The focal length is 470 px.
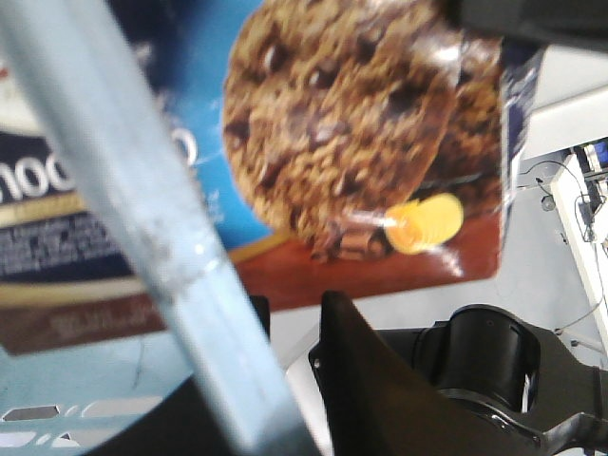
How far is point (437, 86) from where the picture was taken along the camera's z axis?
0.115 meters

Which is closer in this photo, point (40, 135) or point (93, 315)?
point (40, 135)

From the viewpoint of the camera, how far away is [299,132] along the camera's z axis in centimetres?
11.3

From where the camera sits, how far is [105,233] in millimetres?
116

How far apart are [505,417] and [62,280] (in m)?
0.271

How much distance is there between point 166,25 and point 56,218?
0.179 feet

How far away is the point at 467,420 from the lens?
65mm

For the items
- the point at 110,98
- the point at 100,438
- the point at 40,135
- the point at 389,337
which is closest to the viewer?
the point at 110,98

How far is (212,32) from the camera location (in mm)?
100

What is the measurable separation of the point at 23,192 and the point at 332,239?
8.0 centimetres

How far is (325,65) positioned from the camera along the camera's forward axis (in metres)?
0.110

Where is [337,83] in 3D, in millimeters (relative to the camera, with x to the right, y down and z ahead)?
(11, -30, 111)

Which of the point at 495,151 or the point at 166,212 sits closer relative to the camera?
the point at 166,212

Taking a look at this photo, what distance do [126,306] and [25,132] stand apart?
5.3cm

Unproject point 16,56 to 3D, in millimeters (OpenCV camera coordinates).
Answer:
(-36, -20, 61)

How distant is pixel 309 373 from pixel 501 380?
0.157 m

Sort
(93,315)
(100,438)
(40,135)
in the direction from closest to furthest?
(40,135) → (93,315) → (100,438)

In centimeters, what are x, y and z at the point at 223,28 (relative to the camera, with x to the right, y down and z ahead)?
(-1.5, -3.9, 10.0)

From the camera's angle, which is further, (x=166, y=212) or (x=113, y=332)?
(x=113, y=332)

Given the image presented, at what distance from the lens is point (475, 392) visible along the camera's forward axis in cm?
30.3

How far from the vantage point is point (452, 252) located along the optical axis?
0.138m

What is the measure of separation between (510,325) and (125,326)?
0.292 metres

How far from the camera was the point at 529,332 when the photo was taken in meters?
0.338
